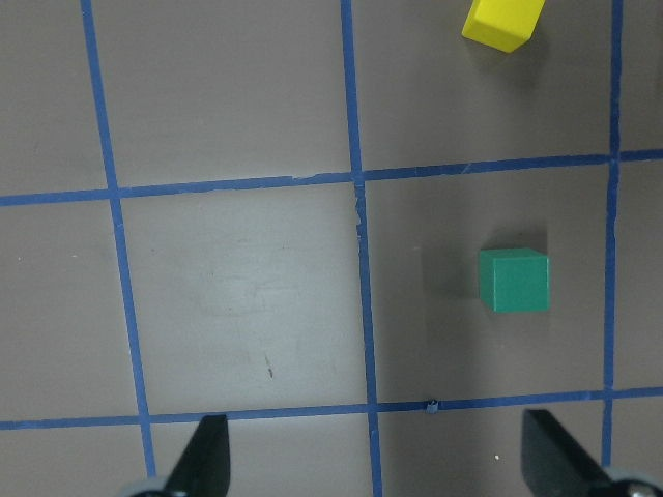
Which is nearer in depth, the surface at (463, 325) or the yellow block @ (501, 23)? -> yellow block @ (501, 23)
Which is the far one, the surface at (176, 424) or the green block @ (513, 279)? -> surface at (176, 424)
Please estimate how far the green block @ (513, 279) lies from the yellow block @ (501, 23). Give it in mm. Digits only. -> 215
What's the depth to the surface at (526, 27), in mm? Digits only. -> 390
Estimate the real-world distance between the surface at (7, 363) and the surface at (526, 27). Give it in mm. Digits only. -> 596
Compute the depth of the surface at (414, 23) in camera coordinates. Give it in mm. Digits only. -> 436
